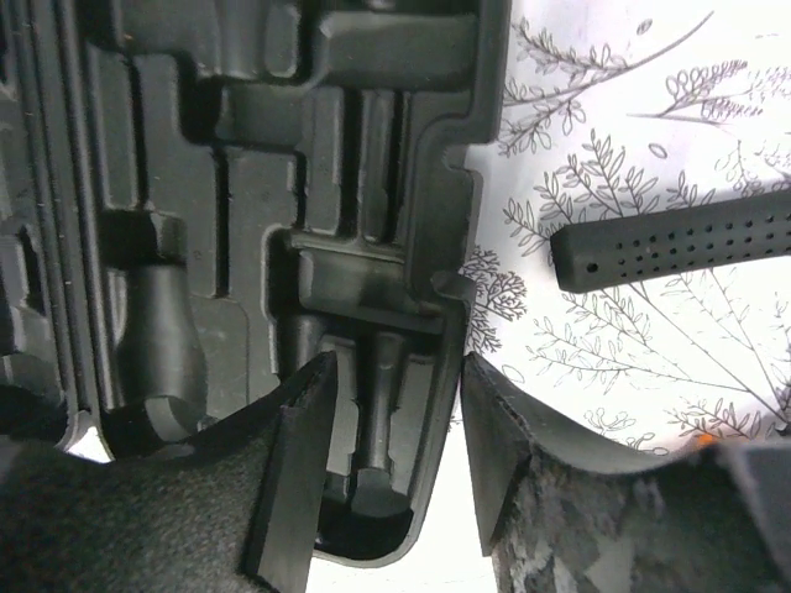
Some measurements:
Question: How far must I push the gripper forward so the fingertips line up with the black tool case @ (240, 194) (cm)?
Answer: 4.5

Question: The black tool case sideways from the fingers: how far (cm)? Use signs: + is right.
Answer: -5.1

